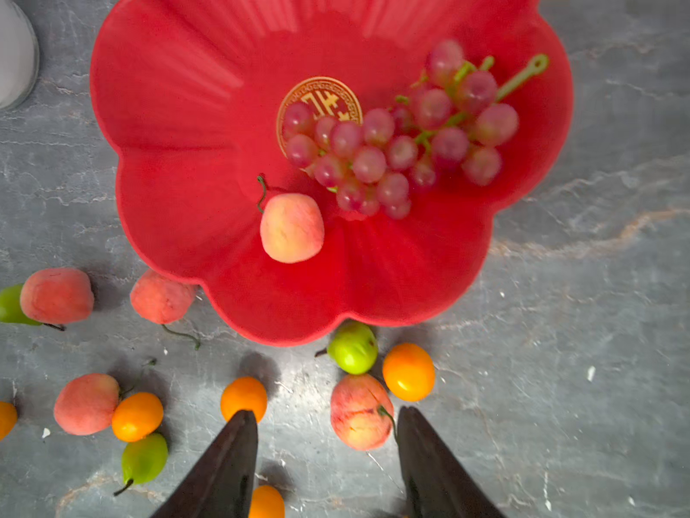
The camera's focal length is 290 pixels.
**Question:** Tell me the distance from the camera to the loose peach at (362,413).
**Answer:** I'd say 17.9 cm.

**Question:** Report the depth value at the pear at (353,347).
**Answer:** It's about 18.2 cm away.

**Question:** Camera distance of the surface at (231,422)?
**Answer:** 8.3 cm or so.

**Question:** I'd like the distance from the camera to the surface at (344,361).
**Answer:** I'd estimate 18.3 cm.

